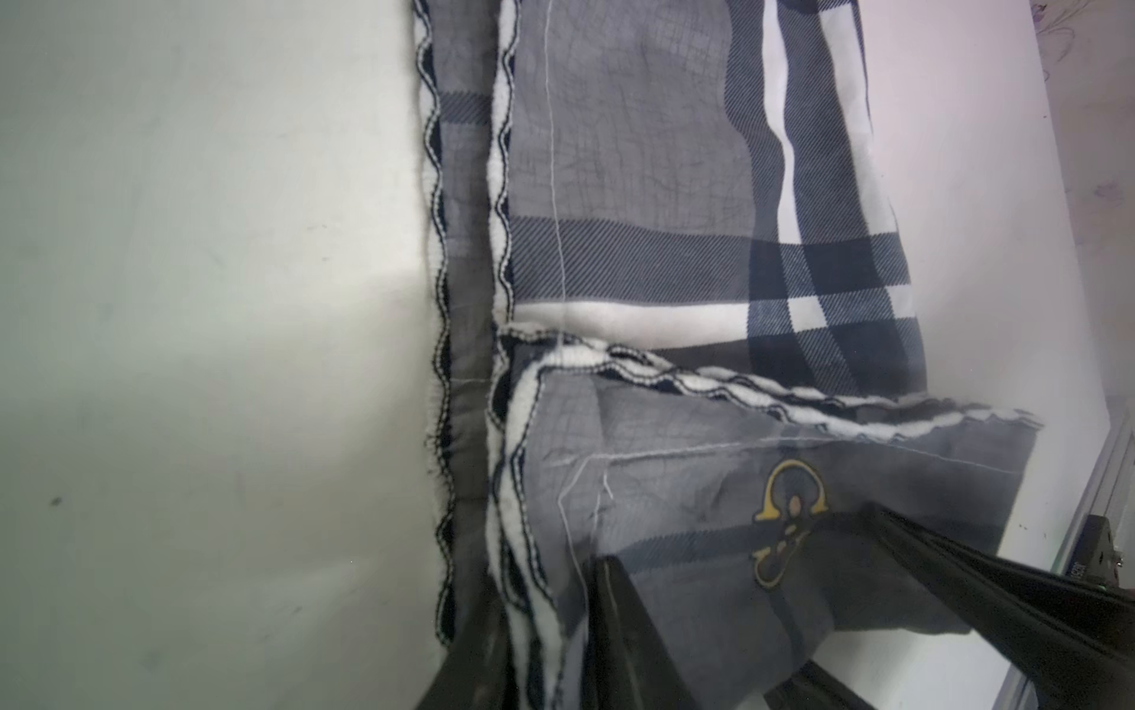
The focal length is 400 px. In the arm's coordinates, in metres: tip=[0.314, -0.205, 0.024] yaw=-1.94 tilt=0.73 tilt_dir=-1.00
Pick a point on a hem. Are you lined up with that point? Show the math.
Hem: pixel (521, 571)
Where the gripper would land if it went straight down: (563, 575)
Gap right in the image ~ -0.018 m
Gap up in the image ~ 0.010 m
Image right, in the arm's axes = (cos(yaw), sin(yaw)) = (cos(-1.94), sin(-1.94)) = (-0.361, -0.933)
Image up, in the arm's axes = (-sin(yaw), cos(yaw)) = (0.933, -0.361)
Move = gap right * image right + gap up * image up = -0.018 * (-0.361, -0.933) + 0.010 * (0.933, -0.361) = (0.016, 0.013) m
Goal = tip + move = (0.314, -0.205) + (0.016, 0.013) = (0.330, -0.192) m
Length of the move = sqrt(0.016**2 + 0.013**2) = 0.021 m
Lined up (within 0.02 m)? 0.021 >= 0.02, so no
